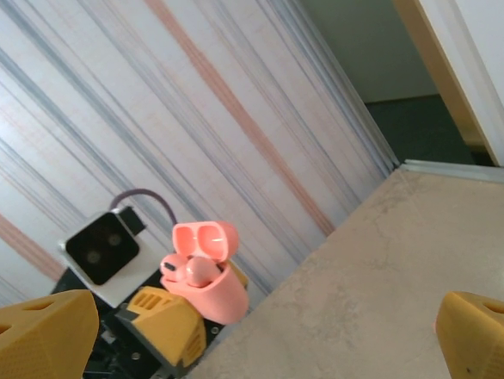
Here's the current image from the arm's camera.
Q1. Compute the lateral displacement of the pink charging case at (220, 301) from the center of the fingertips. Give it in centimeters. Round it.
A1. left by 2 centimeters

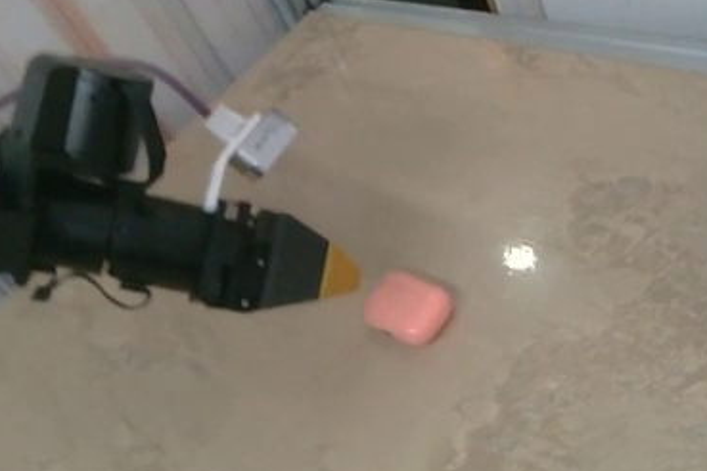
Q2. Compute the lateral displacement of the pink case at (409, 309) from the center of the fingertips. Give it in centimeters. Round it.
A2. right by 3 centimeters

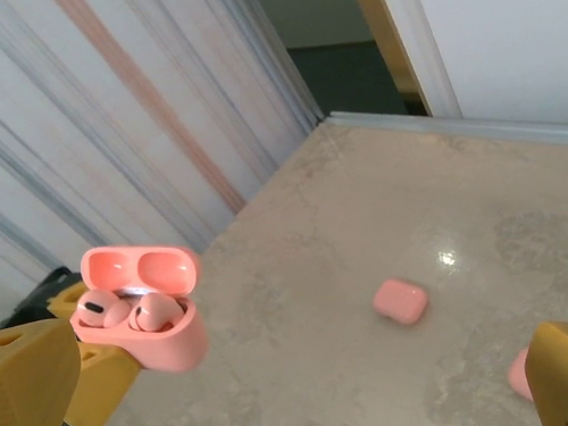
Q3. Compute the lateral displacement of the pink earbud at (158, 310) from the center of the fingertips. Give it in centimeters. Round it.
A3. left by 6 centimeters

